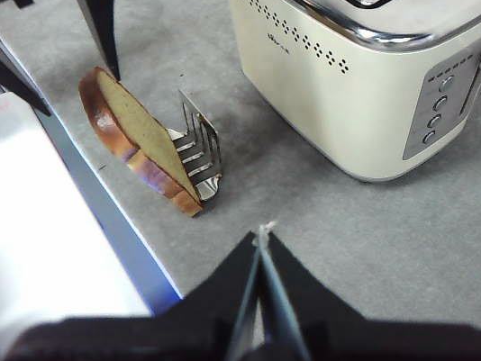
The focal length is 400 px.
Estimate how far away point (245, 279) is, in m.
0.095
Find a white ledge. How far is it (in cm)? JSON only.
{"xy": [33, 218], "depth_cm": 41.9}
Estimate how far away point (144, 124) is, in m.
0.363
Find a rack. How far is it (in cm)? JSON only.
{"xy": [200, 149], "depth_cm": 44.4}
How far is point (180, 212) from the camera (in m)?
0.407
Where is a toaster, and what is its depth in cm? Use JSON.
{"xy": [367, 55], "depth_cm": 27.1}
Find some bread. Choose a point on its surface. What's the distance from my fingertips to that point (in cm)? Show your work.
Where the fingertips would meet: pixel (265, 239), depth ~ 13.4 cm
Bread: pixel (137, 139), depth ~ 31.3 cm
Forward = object depth - fingertip depth = 31.3 - 13.4 = 17.9 cm
Right of the fingertips ~ -9.9 cm
Down from the fingertips ~ -4.3 cm
Straight-line distance = sqrt(forward**2 + right**2 + down**2) = sqrt(17.9**2 + (-9.9)**2 + (-4.3)**2) = 20.9 cm
